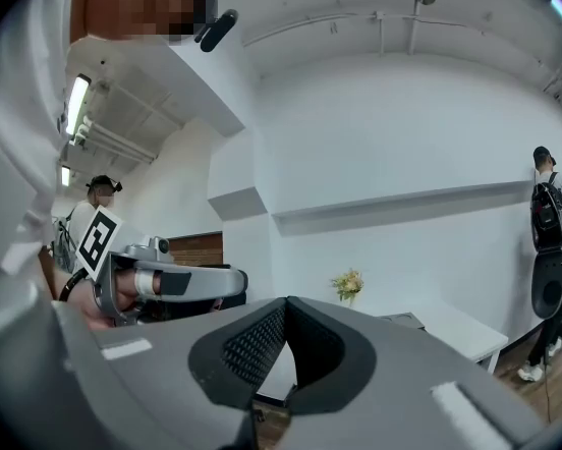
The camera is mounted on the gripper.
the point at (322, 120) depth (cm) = 102.1
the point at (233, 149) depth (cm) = 106.5
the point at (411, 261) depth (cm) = 80.7
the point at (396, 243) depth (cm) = 86.5
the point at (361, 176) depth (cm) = 86.2
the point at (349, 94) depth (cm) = 96.5
